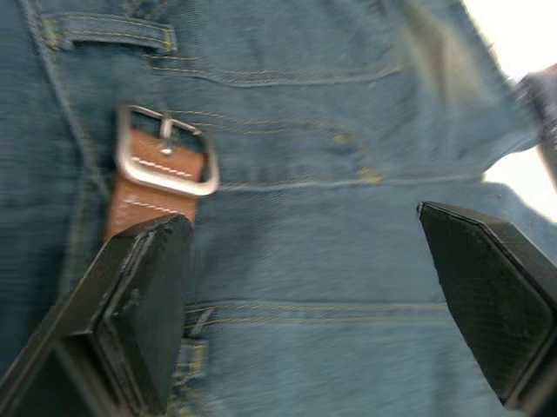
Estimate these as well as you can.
(1) Which is at less depth: the point at 242,79 or the buckle at 164,161? Answer in a sentence.
Solution: I'd say the buckle at 164,161.
(2) Which is at less depth: the point at 406,26 or the point at 191,89? Answer in a sentence.
Solution: I'd say the point at 191,89.
(3) Which is at less depth: the point at 207,263 or the point at 378,125? Answer in a sentence.
Solution: I'd say the point at 207,263.
(4) Which is at less depth: the point at 426,179 or the point at 383,351? Answer in a sentence.
Solution: I'd say the point at 383,351.
(5) How distant is the buckle at 164,161 from the point at 207,263 in centimetres? Tell me briefly.
Solution: Roughly 5.0 centimetres.
(6) Please determine how far apart the point at 406,26 and the point at 242,79 are. Measure in centimetres. Answer in a sentence.
Solution: It comes to 23.0 centimetres.
(7) Estimate the real-world distance between the point at 378,125 and the point at 191,89. Measure in centimetres. Answer in a sentence.
Solution: I'd say 15.0 centimetres.
